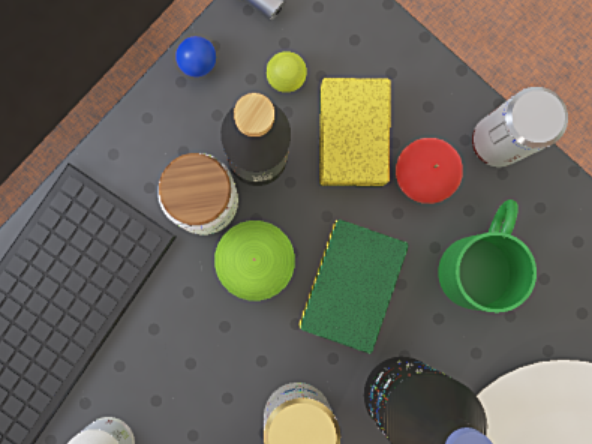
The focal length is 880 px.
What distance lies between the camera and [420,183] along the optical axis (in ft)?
2.752

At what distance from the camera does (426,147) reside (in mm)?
842

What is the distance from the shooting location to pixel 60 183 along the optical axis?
0.867 metres

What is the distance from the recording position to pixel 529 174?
897 mm

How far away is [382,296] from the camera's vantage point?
2.791 ft

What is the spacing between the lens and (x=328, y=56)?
0.898 m

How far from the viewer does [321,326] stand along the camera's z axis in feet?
2.778

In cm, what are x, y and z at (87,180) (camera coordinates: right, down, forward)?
(-20.7, -4.1, 86.8)

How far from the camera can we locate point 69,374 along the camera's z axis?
85.5 centimetres

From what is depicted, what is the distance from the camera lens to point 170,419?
86.9cm

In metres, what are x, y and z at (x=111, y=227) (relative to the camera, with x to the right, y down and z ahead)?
(-0.182, 0.005, 0.865)

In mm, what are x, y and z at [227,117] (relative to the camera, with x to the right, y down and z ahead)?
(-58, -88, 744)
